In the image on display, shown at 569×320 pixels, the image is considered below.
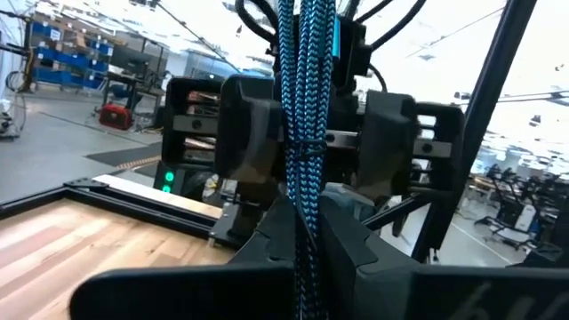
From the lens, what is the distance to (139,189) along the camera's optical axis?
687 mm

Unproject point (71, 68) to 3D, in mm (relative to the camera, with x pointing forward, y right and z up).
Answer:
(5036, -3801, 1653)

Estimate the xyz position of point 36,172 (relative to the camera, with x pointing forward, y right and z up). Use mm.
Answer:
(2498, -2191, -94)

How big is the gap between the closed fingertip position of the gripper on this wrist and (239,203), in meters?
0.47

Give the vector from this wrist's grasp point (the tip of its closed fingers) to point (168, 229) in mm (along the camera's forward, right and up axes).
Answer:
(464, -246, -116)

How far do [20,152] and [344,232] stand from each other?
3.83 m

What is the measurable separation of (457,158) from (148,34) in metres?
5.98

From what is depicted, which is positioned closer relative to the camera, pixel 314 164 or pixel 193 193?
pixel 314 164

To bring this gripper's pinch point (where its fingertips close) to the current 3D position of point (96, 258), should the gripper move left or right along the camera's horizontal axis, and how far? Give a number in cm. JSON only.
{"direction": "left", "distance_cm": 29.7}

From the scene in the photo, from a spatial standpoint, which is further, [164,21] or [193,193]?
[164,21]

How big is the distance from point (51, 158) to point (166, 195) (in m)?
3.02

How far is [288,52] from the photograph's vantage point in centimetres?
10.9

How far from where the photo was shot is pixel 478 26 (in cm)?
350.0

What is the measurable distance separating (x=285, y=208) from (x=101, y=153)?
405.8cm

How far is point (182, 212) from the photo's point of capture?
62.9 centimetres

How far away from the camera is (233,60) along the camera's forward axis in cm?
519.4

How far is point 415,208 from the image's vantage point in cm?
55.8

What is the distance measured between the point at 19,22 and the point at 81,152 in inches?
68.17

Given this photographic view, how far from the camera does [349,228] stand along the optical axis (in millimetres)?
79

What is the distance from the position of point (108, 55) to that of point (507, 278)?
6.26m

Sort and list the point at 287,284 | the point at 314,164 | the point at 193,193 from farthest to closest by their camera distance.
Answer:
the point at 193,193, the point at 314,164, the point at 287,284

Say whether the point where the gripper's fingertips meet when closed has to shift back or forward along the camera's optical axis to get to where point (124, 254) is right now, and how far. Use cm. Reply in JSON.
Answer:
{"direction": "forward", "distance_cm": 34.8}

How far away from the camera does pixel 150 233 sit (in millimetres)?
541

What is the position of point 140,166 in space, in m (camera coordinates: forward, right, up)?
(3.386, -1.719, -0.052)

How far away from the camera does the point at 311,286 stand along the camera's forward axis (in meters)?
0.09

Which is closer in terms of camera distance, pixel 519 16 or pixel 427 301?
pixel 427 301

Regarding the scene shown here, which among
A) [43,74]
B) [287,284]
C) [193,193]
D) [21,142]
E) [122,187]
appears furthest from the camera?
[43,74]
